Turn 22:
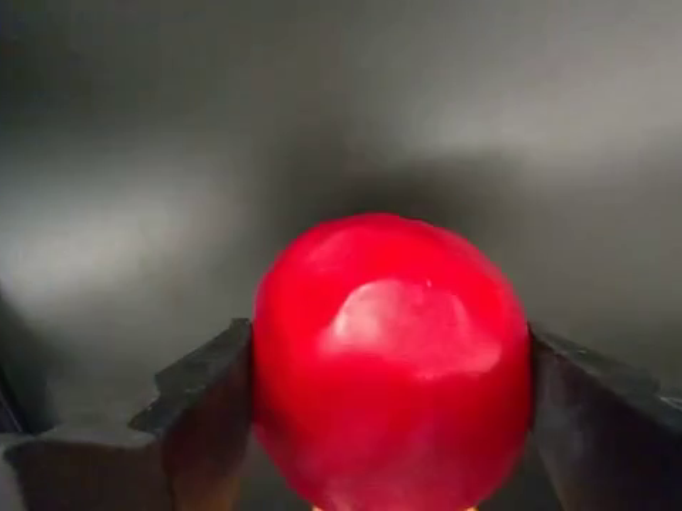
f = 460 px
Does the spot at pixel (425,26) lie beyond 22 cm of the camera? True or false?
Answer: False
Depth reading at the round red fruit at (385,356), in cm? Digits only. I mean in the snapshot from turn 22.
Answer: 8.5
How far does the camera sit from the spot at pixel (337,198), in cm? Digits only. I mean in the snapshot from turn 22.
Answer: 18.2
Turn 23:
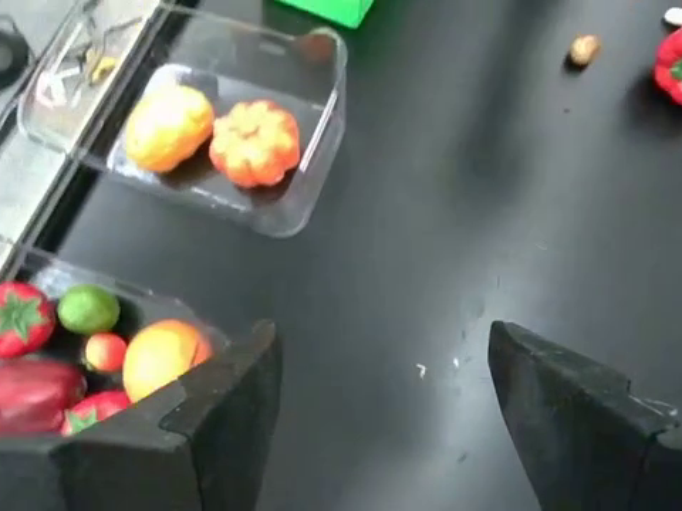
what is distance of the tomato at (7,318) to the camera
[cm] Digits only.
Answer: 39.1
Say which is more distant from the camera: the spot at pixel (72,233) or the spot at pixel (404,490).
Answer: spot at pixel (72,233)
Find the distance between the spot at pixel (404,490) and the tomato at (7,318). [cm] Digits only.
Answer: 36.5
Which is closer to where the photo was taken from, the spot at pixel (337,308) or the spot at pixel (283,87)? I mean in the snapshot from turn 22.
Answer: spot at pixel (337,308)
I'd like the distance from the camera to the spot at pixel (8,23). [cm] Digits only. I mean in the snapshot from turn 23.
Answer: 168.3
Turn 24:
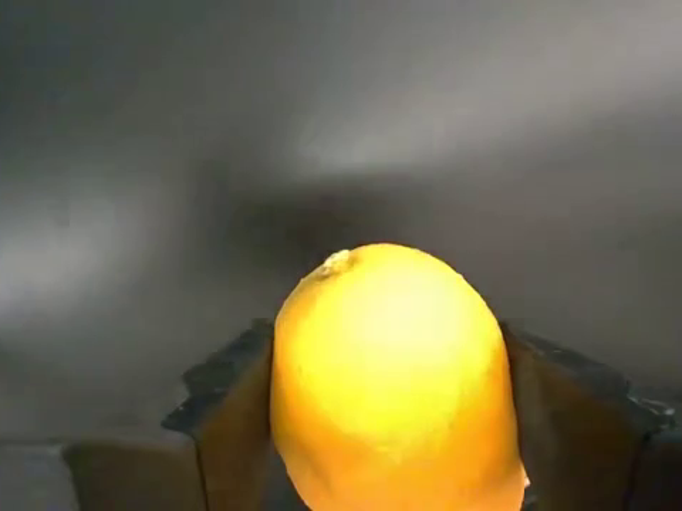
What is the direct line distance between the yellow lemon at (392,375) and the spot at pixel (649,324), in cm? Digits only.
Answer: 20.5
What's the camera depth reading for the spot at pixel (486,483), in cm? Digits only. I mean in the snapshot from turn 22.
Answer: 9.1
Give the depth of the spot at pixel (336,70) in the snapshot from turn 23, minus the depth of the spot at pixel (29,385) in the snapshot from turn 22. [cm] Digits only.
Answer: 19.8
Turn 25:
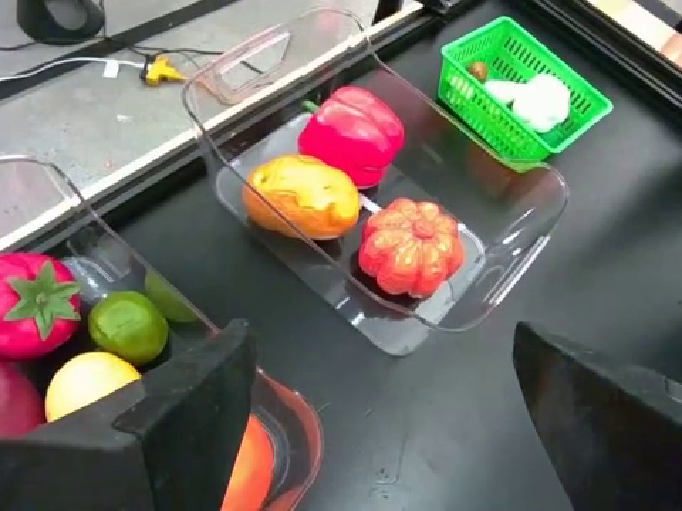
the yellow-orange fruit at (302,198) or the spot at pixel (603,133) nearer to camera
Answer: yellow-orange fruit at (302,198)
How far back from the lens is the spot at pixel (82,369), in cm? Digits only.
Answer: 26.9
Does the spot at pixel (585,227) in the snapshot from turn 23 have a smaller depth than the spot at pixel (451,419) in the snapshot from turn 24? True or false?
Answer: False
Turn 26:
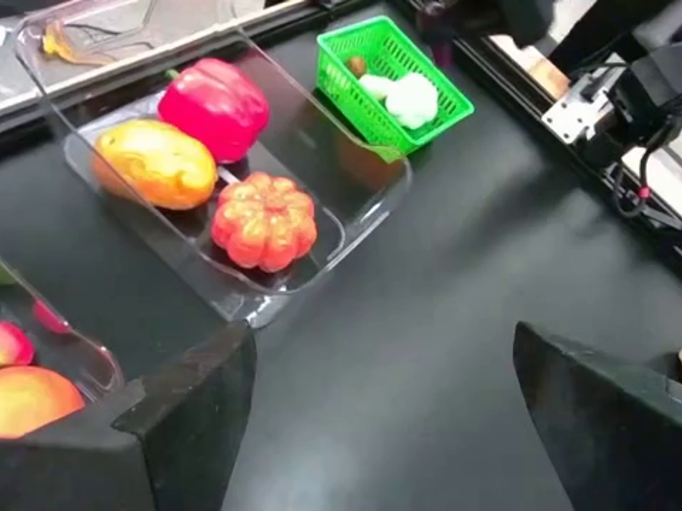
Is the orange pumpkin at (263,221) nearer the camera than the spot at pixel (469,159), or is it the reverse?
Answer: orange pumpkin at (263,221)
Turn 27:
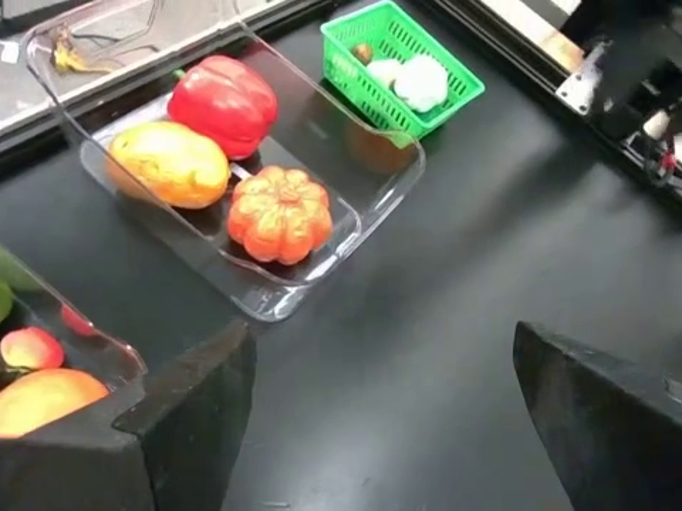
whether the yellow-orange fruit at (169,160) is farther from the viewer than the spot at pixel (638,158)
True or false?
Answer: False
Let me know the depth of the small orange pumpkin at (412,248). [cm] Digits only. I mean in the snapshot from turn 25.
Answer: 34.0
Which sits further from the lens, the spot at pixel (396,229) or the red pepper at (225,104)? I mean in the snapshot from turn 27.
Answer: spot at pixel (396,229)
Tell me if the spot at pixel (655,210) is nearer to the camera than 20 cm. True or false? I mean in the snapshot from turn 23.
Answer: False
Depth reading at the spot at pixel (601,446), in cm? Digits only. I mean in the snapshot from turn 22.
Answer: 7.1
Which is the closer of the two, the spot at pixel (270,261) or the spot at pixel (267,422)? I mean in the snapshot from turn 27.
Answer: spot at pixel (267,422)
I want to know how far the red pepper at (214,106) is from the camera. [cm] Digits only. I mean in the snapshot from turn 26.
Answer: 36.8
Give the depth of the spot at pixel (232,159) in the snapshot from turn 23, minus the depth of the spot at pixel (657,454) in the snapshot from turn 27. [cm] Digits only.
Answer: 34.8
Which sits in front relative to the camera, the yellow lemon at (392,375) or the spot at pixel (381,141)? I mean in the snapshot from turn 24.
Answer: yellow lemon at (392,375)
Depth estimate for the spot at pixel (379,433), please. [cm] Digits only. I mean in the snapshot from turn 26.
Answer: 36.3
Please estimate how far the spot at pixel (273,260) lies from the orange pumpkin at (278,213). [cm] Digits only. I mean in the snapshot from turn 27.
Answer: 5.9
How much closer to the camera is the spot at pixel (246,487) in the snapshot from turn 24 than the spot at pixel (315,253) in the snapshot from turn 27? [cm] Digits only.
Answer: 32.8
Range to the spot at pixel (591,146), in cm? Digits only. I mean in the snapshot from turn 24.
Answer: 20.4
